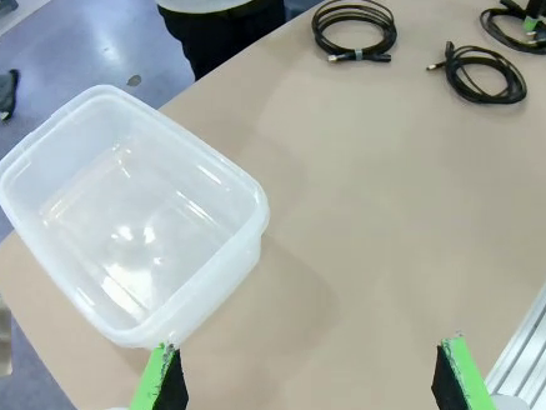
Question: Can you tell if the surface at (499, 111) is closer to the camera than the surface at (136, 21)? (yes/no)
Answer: yes

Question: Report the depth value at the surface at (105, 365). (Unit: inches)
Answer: 19 inches

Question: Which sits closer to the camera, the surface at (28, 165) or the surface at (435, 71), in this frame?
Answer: the surface at (28, 165)

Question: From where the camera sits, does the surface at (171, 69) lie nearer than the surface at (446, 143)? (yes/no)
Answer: no

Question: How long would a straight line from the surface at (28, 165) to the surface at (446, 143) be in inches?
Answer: 23 inches

